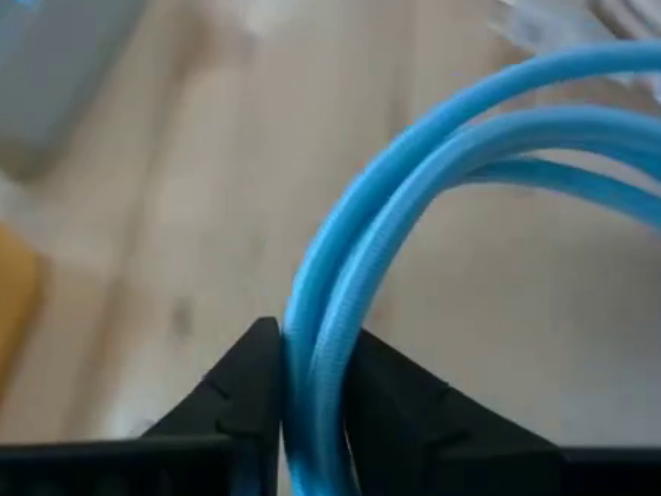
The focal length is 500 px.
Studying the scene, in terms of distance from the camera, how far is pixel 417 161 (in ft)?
0.330

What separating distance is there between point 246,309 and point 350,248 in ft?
0.343

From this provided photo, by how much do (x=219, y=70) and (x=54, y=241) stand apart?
5.08 inches

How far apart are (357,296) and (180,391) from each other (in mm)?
124

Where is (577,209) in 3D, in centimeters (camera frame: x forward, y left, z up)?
(16.5, -7.7, 1.2)

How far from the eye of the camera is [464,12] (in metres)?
0.216

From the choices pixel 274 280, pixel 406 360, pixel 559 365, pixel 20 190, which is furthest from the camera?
pixel 20 190

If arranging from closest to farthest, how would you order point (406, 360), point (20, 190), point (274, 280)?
point (406, 360)
point (274, 280)
point (20, 190)

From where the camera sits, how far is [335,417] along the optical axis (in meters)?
0.088

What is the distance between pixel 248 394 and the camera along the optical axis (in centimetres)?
7.1

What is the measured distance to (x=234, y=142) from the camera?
0.769 ft

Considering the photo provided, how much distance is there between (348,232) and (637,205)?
7.5cm

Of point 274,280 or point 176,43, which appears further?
point 176,43

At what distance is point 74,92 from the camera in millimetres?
284

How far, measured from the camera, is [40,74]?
262 mm

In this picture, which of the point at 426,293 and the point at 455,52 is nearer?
the point at 426,293

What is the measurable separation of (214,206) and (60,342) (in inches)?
3.87

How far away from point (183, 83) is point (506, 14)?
0.543 ft

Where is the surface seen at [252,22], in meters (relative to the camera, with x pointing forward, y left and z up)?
(0.270, 0.043, 0.124)

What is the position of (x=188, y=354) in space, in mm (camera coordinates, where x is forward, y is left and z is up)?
(192, 57, -43)

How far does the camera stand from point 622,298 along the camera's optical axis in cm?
15.0

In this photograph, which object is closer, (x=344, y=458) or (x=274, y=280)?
(x=344, y=458)

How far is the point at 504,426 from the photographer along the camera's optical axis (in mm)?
65
